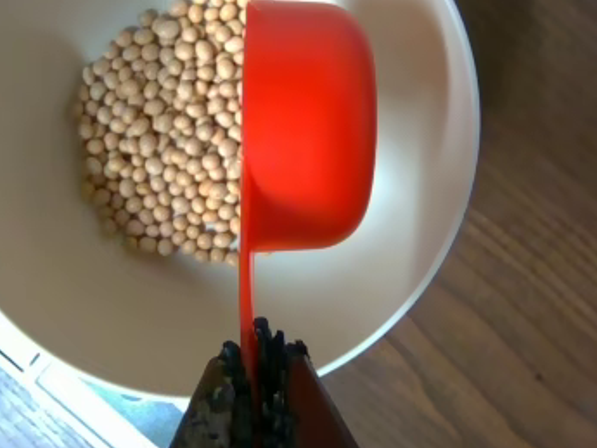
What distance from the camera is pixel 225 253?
0.23m

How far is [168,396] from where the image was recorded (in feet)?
0.56

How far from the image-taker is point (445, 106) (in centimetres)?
17.1

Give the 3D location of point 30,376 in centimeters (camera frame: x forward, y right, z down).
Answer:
(26.1, -12.9, 7.3)

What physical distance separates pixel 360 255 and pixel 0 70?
0.14 metres

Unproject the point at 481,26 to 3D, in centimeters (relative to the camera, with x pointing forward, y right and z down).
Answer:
(26.2, 8.3, -9.1)

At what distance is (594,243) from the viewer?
27.5 cm

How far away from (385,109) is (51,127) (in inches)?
5.07

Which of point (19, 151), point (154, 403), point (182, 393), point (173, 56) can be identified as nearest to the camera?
point (182, 393)

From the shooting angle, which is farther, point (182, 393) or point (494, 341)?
point (494, 341)

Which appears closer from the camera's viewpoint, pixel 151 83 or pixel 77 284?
pixel 77 284

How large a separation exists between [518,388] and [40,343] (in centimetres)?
21.9

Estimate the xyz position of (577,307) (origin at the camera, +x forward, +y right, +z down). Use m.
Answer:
(0.278, 0.129, 0.038)

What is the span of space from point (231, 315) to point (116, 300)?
43 mm

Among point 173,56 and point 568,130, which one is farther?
point 568,130

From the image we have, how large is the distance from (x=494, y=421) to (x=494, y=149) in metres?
0.13

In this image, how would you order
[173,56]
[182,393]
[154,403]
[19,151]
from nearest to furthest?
[182,393] → [19,151] → [173,56] → [154,403]

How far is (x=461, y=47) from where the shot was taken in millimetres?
160

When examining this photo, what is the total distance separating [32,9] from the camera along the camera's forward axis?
0.594ft

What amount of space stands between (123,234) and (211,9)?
3.82 inches

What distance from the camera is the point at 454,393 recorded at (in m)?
0.28

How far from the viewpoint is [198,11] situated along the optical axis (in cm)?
21.4

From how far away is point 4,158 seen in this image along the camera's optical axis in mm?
188
